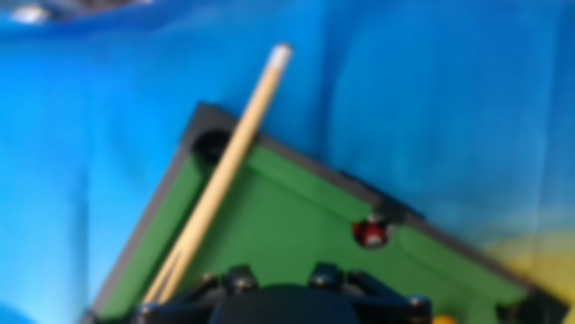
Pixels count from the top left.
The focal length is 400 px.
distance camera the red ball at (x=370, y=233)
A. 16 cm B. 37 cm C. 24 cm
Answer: B
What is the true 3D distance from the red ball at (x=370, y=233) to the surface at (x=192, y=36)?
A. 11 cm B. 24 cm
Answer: B
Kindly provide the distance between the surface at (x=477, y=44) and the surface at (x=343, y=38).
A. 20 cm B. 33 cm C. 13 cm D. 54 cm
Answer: C
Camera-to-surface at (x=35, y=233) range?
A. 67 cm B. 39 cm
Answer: B
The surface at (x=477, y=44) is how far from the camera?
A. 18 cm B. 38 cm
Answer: B
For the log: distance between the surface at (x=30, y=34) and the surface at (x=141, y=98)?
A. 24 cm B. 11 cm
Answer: B
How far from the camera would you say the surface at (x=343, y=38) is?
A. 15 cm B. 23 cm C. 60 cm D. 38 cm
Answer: D
